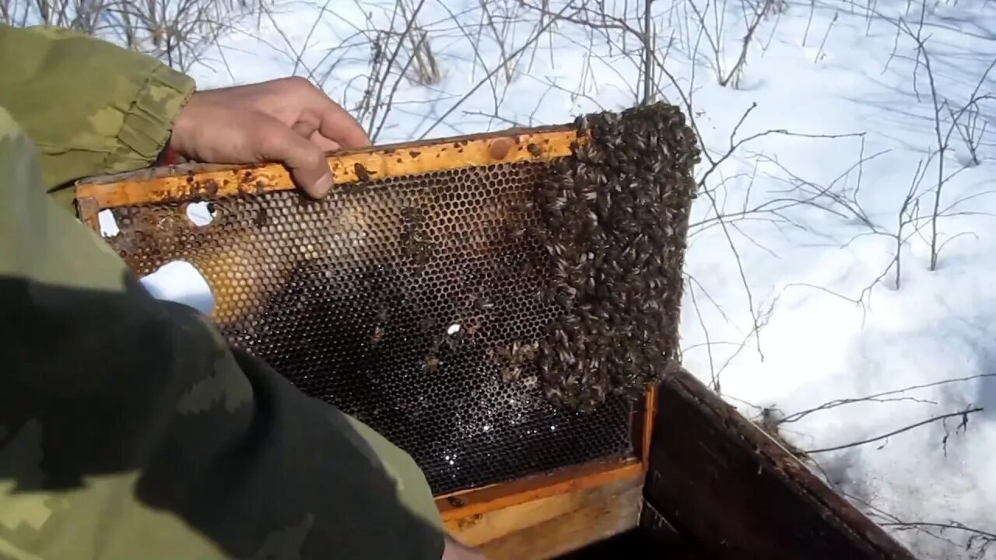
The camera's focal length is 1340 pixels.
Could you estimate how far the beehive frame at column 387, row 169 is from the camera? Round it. approximately 0.99 meters
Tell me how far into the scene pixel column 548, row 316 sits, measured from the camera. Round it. approximately 1.10 meters
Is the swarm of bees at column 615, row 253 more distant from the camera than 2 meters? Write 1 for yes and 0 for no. 0
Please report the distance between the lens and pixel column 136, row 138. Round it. approximately 0.95 meters
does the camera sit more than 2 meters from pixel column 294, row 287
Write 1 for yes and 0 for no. 0
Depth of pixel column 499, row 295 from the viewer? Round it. approximately 1.08 meters
